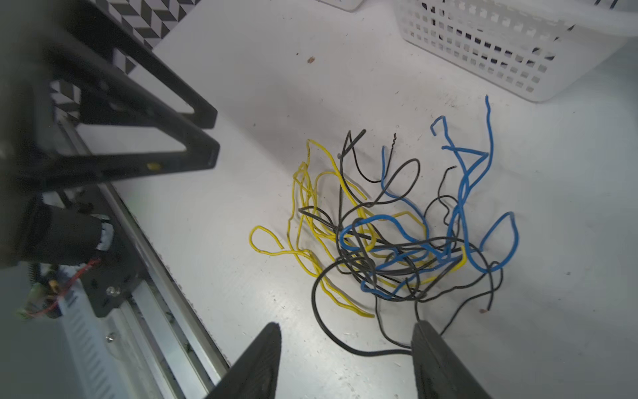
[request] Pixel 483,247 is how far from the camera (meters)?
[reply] Around 0.199 meters.
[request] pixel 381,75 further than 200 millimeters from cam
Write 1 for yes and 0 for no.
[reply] 1
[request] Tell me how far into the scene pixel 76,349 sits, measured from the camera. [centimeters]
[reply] Around 28.0 centimeters.
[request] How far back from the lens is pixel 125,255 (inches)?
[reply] Around 11.2 inches.
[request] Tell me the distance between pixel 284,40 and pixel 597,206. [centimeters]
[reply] Around 44.5 centimeters.
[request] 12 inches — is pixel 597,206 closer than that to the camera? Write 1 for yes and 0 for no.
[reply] 1
